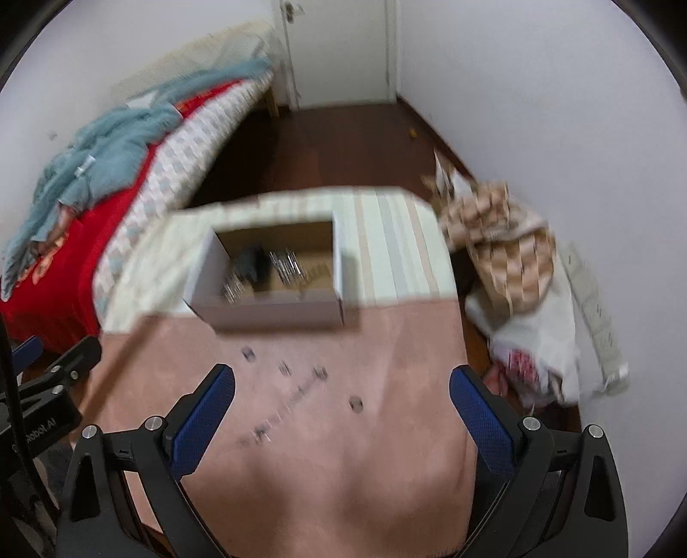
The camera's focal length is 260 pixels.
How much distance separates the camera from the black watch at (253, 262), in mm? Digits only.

322

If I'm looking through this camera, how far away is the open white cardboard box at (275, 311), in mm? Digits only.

289

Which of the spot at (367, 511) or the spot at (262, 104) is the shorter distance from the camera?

spot at (367, 511)

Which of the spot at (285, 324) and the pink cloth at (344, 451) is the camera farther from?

spot at (285, 324)

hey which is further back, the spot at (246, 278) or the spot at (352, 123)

spot at (352, 123)

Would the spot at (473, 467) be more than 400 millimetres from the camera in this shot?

No.

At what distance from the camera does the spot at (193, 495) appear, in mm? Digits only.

208

